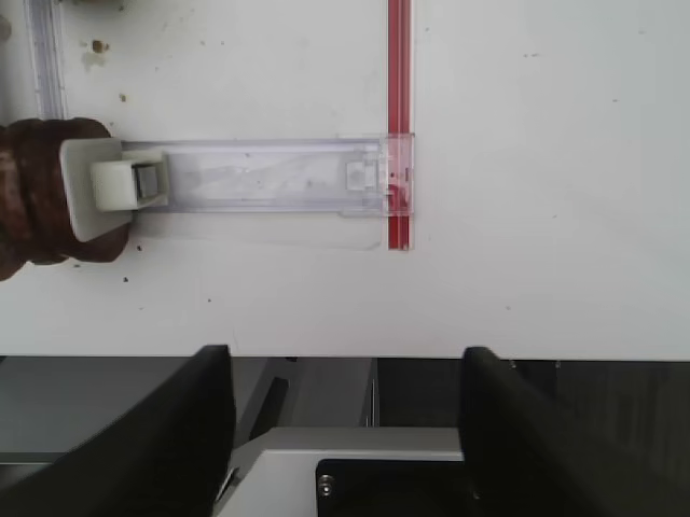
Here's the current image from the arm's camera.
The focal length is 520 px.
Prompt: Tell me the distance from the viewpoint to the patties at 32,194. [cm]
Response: 20.3 cm.

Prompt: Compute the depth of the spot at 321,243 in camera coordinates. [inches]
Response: 10.2 in.

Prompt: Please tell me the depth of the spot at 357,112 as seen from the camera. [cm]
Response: 24.6 cm.

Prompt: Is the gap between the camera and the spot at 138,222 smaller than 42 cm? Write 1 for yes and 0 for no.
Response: 1

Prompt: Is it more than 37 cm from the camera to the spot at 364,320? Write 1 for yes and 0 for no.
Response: 0

